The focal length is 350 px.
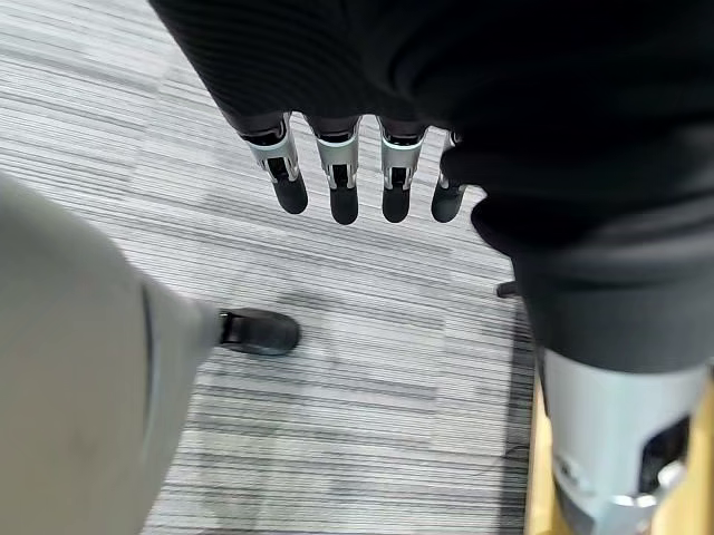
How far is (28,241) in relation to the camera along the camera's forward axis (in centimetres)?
11.7

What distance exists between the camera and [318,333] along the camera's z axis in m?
0.533

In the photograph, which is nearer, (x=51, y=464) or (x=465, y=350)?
(x=51, y=464)

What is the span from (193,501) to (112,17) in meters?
0.717

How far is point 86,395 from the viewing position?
5.25 inches

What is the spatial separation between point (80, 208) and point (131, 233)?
70 millimetres

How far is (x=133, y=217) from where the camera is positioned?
49.1 centimetres

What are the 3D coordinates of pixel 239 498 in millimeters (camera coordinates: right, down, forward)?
(-172, 289, 480)

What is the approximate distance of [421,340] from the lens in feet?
1.865

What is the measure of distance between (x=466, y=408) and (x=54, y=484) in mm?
544

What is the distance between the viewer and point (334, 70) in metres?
0.073

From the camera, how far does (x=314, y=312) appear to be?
53.6 cm

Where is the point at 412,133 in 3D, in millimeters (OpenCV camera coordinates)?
(19, -61, 139)

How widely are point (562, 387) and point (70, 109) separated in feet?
2.227

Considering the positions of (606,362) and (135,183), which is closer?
(606,362)

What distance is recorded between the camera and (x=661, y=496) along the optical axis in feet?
0.227

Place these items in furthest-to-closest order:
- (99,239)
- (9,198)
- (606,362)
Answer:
1. (99,239)
2. (9,198)
3. (606,362)

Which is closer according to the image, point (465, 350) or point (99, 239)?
point (99, 239)

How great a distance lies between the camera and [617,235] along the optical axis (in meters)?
0.051

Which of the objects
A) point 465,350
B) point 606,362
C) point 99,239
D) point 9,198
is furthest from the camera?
point 465,350

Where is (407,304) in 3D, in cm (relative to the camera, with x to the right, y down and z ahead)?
(7.1, 2.9, 57.2)

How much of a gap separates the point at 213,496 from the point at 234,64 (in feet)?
1.795
